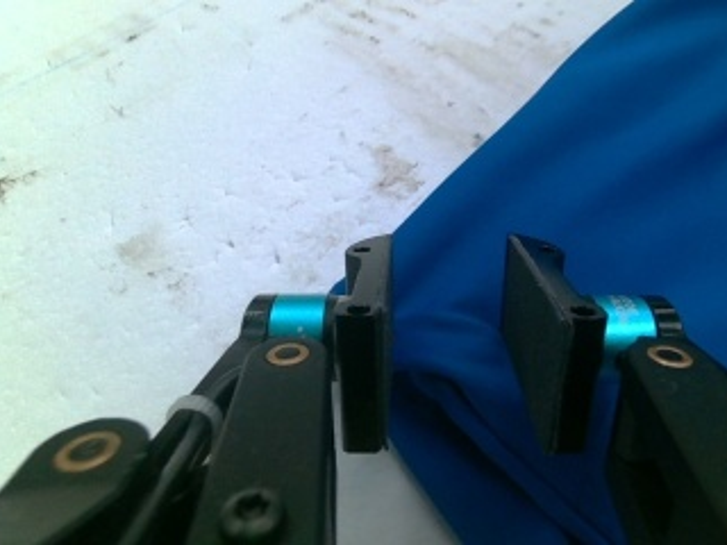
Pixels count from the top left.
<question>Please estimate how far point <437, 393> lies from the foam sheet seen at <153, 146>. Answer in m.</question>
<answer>0.122 m</answer>
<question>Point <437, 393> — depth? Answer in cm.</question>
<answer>9.9 cm</answer>
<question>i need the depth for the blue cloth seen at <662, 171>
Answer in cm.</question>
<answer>13.6 cm</answer>
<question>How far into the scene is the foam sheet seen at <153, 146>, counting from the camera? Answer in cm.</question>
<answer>16.2 cm</answer>
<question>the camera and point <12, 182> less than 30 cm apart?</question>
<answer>yep</answer>
